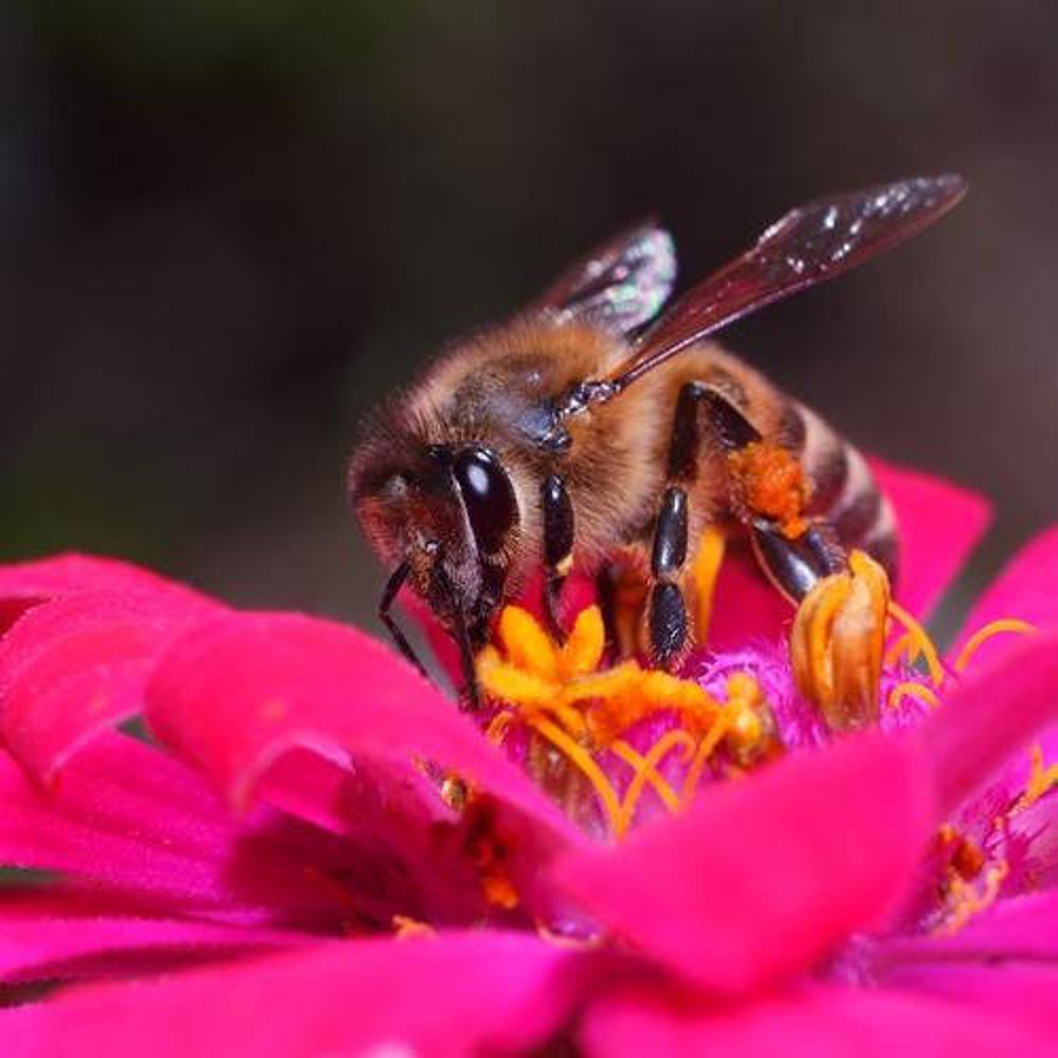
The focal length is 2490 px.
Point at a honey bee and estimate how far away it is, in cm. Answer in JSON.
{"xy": [629, 439], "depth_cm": 4.6}
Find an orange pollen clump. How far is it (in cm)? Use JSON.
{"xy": [773, 483], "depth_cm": 4.7}
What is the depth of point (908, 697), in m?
0.04
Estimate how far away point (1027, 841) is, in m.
0.04
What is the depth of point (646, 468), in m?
0.05
